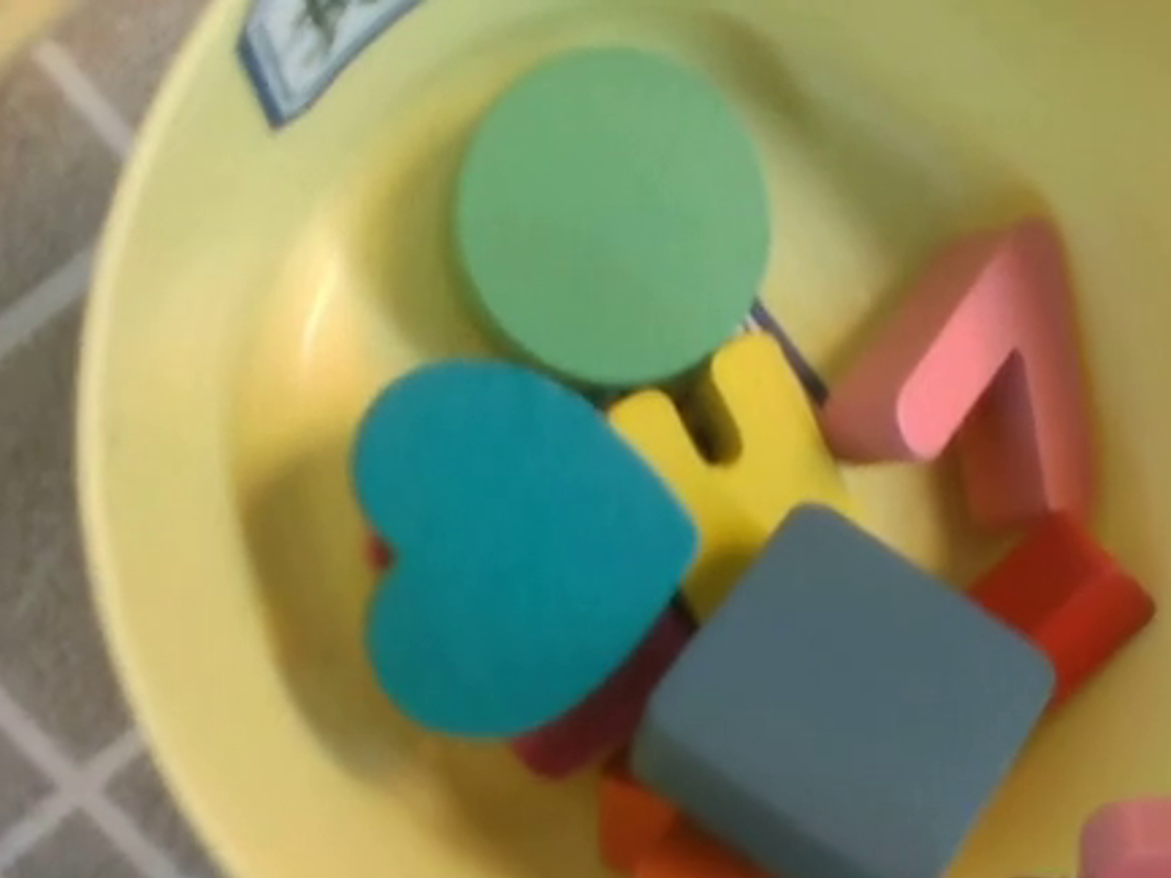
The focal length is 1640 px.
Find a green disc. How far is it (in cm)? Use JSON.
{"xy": [608, 215], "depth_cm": 16.7}
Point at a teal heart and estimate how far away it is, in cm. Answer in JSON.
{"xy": [505, 543], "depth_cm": 15.8}
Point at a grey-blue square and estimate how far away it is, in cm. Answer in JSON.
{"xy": [849, 714], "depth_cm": 15.5}
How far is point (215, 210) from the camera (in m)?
0.137
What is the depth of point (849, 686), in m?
0.155
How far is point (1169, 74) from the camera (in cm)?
16.1
